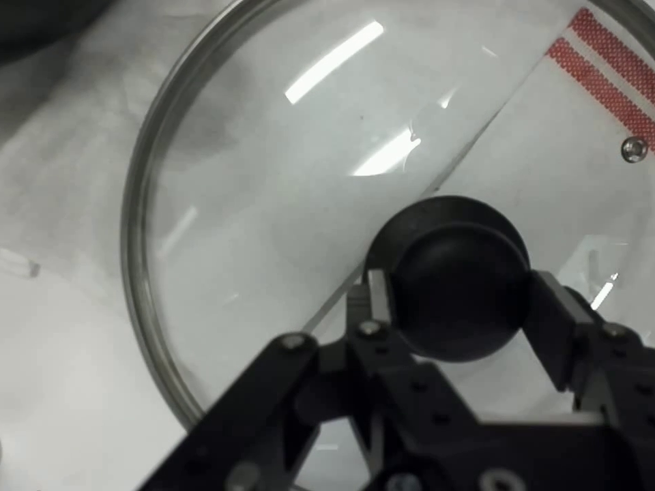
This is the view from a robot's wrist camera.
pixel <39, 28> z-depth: 20 centimetres
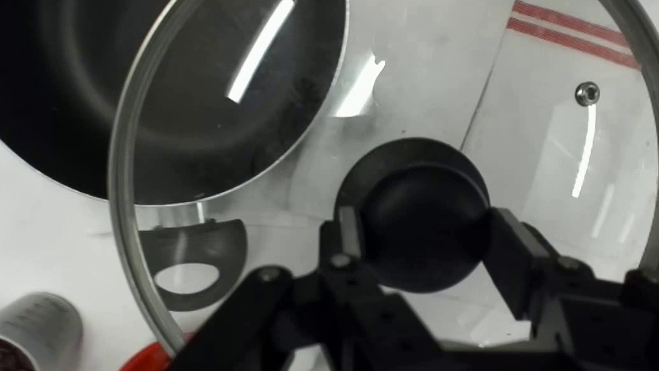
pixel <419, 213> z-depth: 17 centimetres
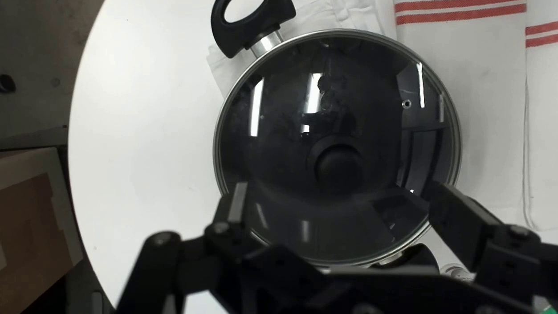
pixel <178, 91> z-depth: 46 centimetres
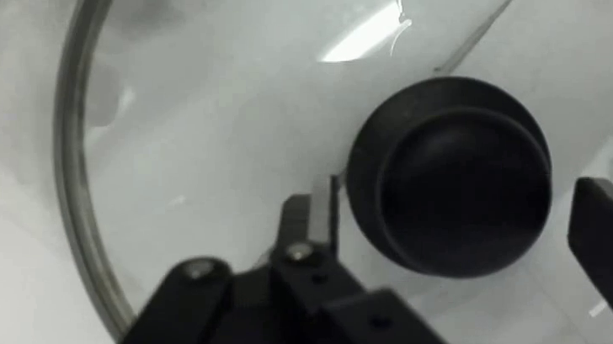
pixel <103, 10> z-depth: 21 centimetres
